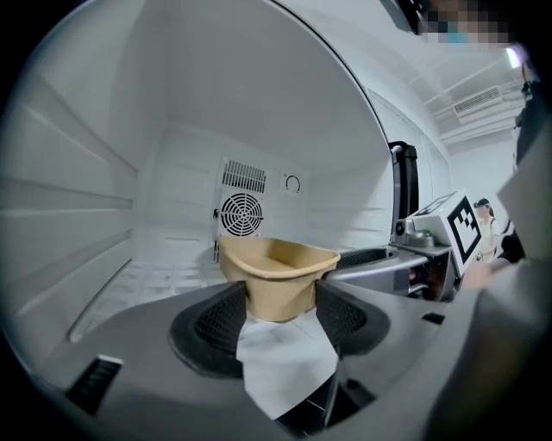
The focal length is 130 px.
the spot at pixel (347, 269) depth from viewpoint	10 centimeters.
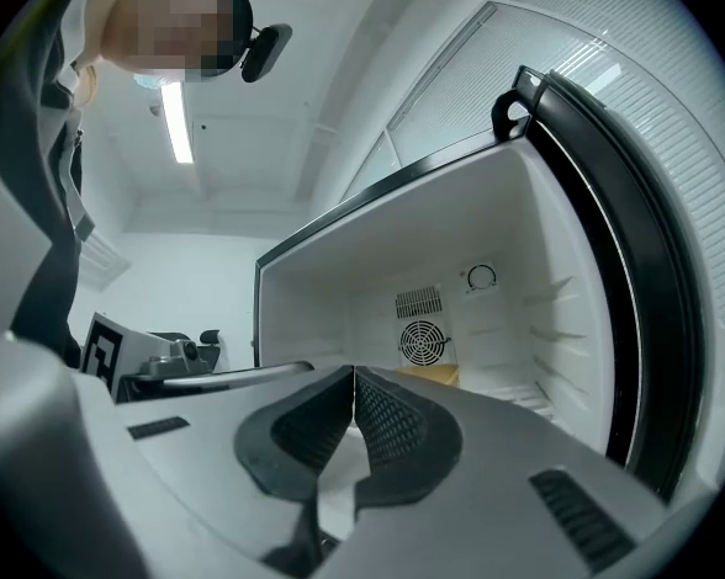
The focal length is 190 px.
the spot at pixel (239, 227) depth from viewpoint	237 centimeters.
